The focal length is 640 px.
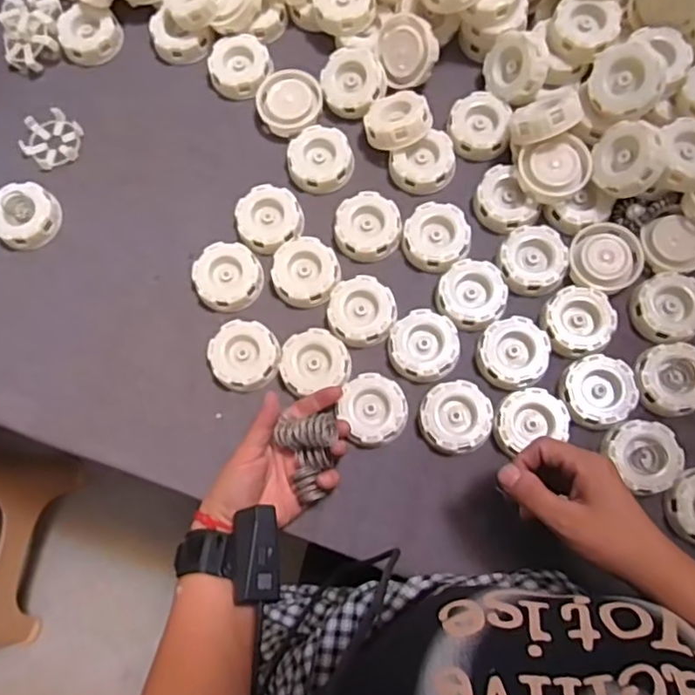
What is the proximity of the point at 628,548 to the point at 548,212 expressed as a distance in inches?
12.81

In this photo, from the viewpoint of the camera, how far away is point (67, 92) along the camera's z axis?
67.8 cm

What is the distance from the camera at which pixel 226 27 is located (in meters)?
0.654

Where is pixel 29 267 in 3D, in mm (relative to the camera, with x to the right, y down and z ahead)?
(-307, -76, 625)

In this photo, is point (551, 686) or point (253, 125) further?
point (253, 125)

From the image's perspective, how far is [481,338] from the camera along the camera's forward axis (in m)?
0.568

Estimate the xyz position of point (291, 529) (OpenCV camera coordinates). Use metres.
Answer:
(-0.048, 0.157, 0.538)

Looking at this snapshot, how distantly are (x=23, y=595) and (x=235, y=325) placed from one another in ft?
3.046

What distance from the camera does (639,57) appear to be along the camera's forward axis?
552mm

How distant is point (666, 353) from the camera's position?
0.553 meters

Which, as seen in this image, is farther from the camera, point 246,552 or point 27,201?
point 27,201

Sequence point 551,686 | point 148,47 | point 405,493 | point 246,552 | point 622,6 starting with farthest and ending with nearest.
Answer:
point 148,47, point 622,6, point 405,493, point 246,552, point 551,686

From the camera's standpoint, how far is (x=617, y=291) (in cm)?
57.6

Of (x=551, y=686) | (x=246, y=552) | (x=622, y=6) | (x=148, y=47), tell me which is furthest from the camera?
(x=148, y=47)

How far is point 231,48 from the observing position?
2.153 ft

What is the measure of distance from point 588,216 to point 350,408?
28.0cm

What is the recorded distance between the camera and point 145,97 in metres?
0.669

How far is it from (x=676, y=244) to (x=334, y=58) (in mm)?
366

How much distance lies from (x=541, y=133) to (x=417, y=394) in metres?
0.254

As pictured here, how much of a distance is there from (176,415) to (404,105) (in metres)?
0.361

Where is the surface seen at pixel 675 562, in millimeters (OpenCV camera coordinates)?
(214, 141, 403)

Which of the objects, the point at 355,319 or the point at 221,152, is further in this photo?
the point at 221,152

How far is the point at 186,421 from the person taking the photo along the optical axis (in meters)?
0.579
